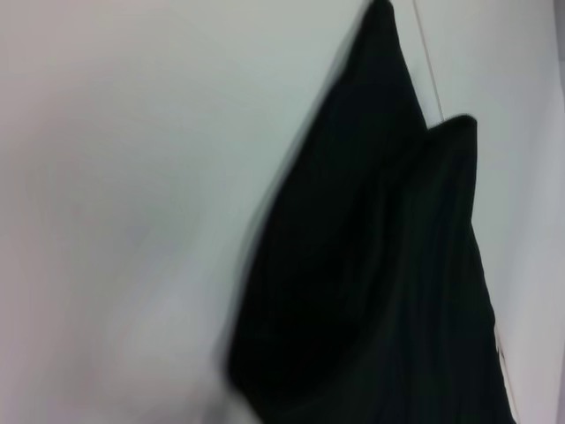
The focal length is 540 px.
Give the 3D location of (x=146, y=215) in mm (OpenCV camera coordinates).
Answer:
(-37, 0, 154)

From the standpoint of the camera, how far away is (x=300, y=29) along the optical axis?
0.223m

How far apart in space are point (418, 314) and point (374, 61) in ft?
0.498

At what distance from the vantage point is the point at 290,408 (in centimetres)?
18.3

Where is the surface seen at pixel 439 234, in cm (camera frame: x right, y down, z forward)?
(9.8, 1.2, 32.4)

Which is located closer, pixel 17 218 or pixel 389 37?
pixel 17 218

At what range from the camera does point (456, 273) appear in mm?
360

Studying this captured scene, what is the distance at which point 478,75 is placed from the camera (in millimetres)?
461

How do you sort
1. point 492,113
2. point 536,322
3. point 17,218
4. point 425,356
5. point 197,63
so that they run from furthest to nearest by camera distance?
point 536,322
point 492,113
point 425,356
point 197,63
point 17,218

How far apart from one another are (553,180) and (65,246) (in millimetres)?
868

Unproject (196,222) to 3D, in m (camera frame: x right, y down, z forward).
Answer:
(-0.025, 0.002, 0.171)

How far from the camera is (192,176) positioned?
0.169 meters

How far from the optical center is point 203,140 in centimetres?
17.3

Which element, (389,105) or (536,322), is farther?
(536,322)

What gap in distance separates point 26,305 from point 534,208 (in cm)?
70.7

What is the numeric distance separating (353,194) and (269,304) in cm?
7.5

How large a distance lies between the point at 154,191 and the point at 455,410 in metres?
0.335

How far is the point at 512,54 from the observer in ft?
1.890

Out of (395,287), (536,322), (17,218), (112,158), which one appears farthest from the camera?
(536,322)

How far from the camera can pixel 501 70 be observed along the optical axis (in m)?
0.536

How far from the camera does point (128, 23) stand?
147mm

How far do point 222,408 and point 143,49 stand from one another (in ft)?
0.385

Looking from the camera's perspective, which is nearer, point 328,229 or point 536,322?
point 328,229
